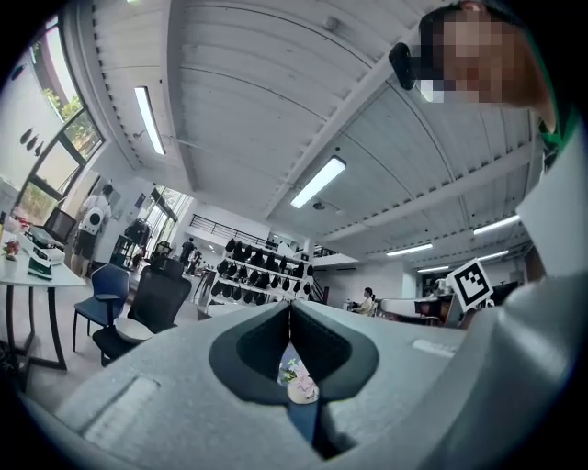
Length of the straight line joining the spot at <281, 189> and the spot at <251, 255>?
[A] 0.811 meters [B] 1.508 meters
B
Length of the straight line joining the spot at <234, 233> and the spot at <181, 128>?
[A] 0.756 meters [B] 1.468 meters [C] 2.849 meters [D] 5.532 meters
D
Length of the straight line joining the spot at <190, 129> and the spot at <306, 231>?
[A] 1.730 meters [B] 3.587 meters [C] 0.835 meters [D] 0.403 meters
B
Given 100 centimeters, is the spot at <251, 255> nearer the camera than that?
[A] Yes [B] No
B
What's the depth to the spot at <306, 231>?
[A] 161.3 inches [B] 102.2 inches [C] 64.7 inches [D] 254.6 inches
A
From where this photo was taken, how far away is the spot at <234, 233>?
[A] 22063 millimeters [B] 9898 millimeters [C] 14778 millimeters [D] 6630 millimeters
D
